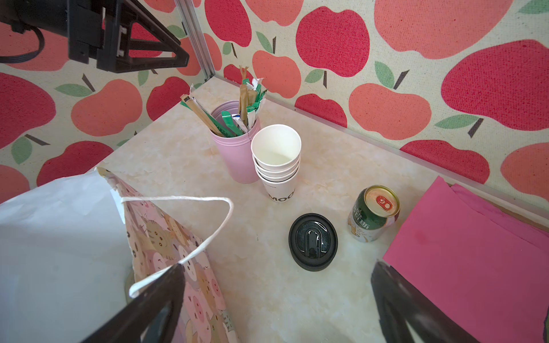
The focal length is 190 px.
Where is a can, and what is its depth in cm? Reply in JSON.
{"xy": [374, 213], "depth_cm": 30.2}
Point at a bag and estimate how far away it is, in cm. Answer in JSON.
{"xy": [166, 237], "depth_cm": 24.6}
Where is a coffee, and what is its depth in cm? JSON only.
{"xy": [312, 241], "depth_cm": 33.9}
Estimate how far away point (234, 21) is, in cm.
57.4
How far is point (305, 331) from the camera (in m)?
0.32
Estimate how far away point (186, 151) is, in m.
0.56
